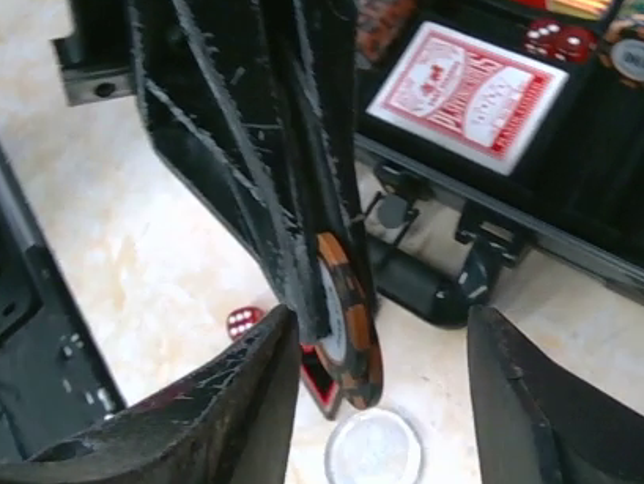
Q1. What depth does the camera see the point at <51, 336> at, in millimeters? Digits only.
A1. 455

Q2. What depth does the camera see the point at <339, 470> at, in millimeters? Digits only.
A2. 351

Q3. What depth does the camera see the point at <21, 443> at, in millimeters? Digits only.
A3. 434

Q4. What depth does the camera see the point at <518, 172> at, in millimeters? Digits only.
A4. 335

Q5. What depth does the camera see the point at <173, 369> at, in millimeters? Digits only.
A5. 412

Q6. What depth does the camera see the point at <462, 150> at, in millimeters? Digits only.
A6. 351

